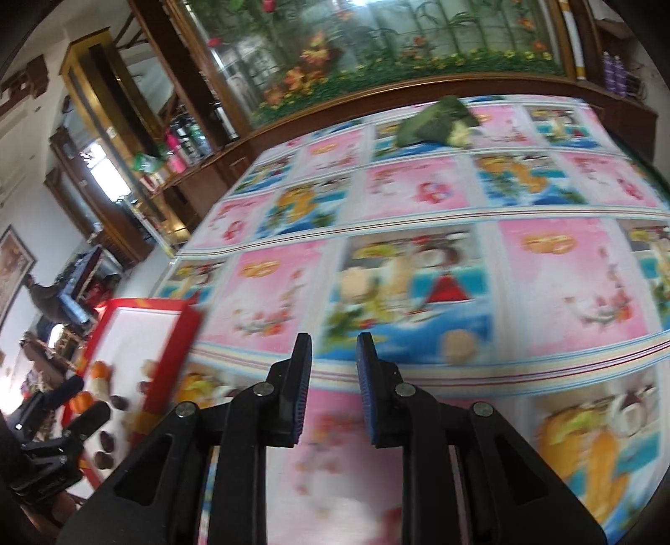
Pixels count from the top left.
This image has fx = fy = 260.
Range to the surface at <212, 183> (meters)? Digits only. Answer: 1.369
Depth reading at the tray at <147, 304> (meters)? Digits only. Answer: 0.283
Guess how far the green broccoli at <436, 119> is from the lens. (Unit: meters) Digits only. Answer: 0.295
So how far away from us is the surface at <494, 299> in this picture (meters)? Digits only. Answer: 0.151
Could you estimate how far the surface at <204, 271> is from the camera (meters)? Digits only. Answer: 0.331
